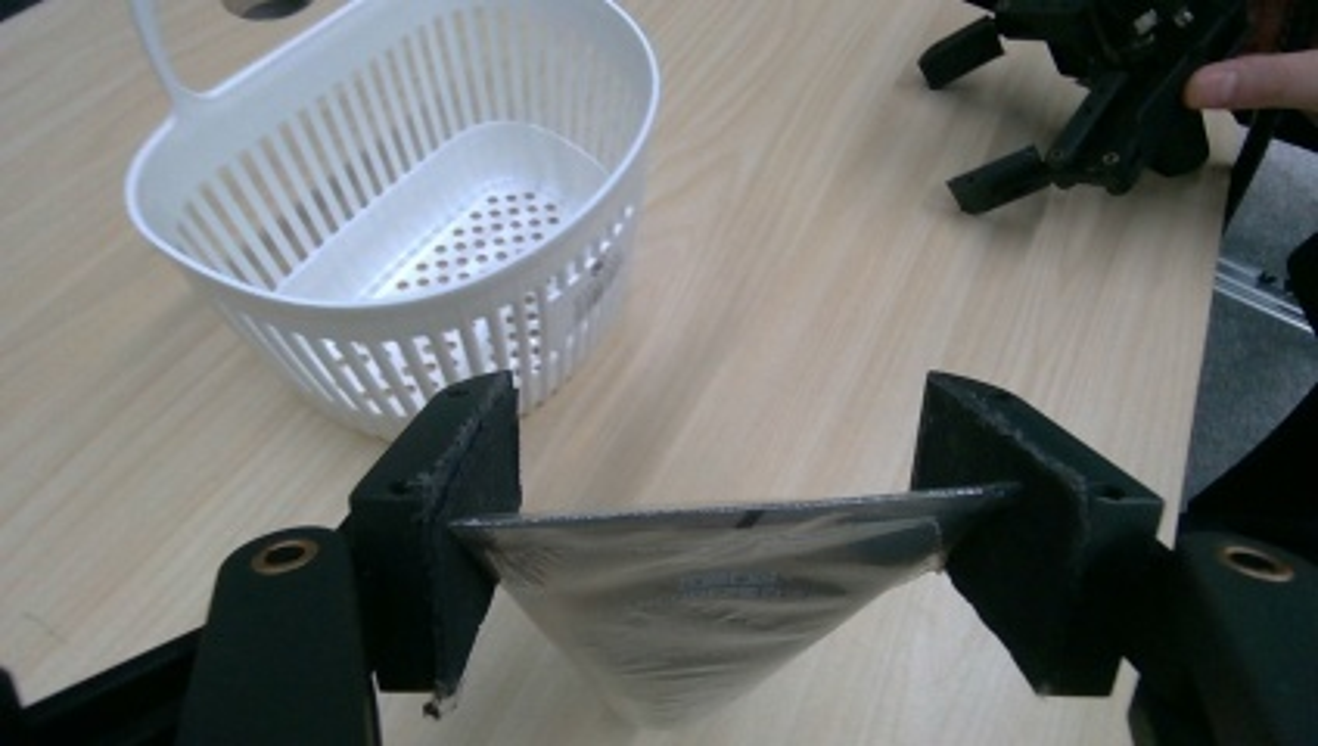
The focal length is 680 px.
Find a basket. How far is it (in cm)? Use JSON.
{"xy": [396, 200], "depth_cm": 27.7}
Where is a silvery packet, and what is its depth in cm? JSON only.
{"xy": [707, 598], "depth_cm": 7.8}
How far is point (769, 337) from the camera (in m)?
0.292
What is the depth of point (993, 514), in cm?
7.8
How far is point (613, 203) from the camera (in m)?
0.197
